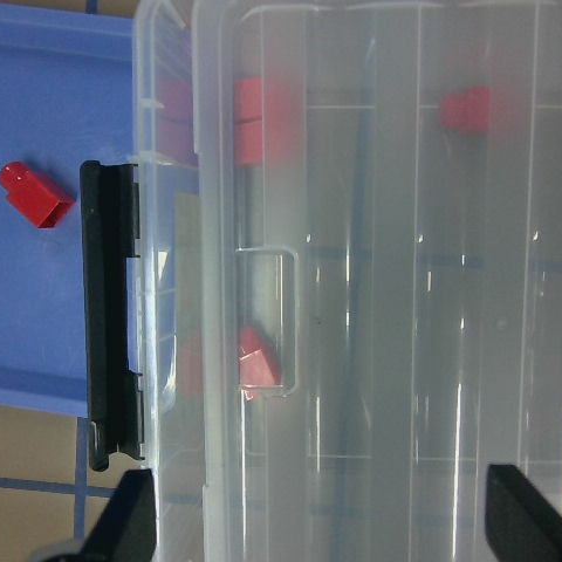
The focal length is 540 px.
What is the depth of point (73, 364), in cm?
48.8
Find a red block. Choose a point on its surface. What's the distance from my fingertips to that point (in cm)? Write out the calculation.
Where the fingertips would meet: pixel (316, 477), depth ~ 16.0 cm
Red block: pixel (33, 193), depth ~ 44.8 cm
Forward = object depth - fingertip depth = 44.8 - 16.0 = 28.8 cm
Right of the fingertips ~ -21.2 cm
Down from the fingertips ~ -13.1 cm
Distance = sqrt(forward**2 + right**2 + down**2) = sqrt(28.8**2 + (-21.2)**2 + (-13.1)**2) = 38.1 cm
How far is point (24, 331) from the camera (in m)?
0.488
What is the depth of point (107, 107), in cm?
46.4
